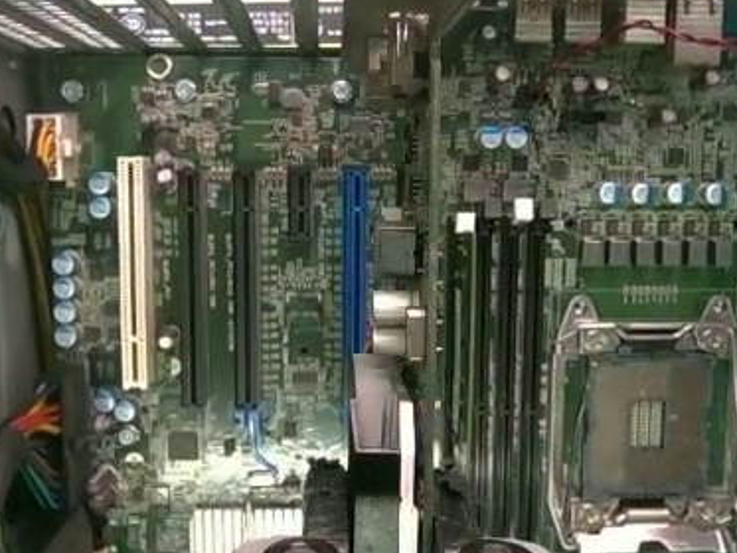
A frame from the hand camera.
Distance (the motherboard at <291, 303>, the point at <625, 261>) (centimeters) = 12.9
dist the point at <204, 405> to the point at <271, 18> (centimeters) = 15.0
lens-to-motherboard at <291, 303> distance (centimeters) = 29.9
